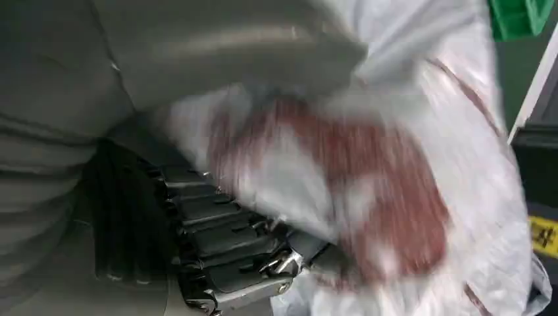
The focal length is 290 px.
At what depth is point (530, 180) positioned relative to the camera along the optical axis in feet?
0.696

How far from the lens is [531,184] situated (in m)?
0.211

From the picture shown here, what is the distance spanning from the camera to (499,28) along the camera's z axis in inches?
12.63

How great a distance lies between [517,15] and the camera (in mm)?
301

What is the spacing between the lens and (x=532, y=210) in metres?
0.202

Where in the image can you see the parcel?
(408, 165)
